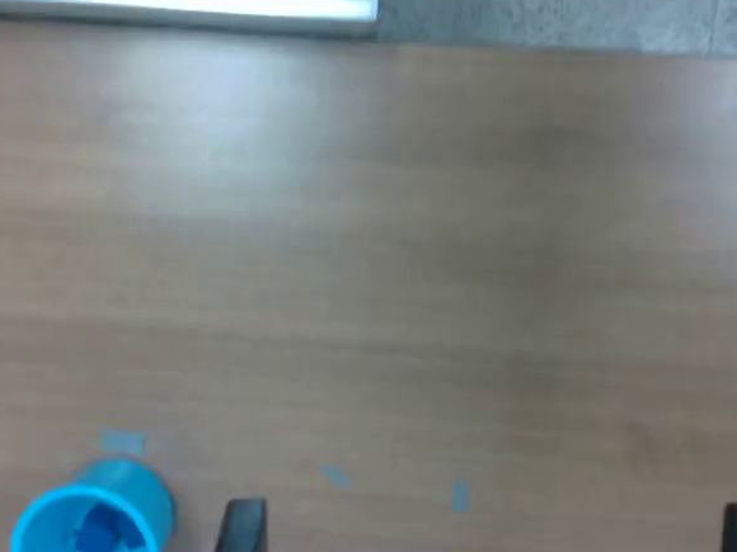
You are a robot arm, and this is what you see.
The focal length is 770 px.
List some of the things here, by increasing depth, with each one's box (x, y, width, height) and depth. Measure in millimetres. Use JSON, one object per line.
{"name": "blue plastic cup", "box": [10, 458, 165, 94], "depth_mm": 506}
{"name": "blue tape piece", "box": [452, 483, 17, 30], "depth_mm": 572}
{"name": "blue tape piece", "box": [321, 463, 30, 27], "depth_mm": 575}
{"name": "blue tape piece", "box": [100, 429, 46, 28], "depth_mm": 579}

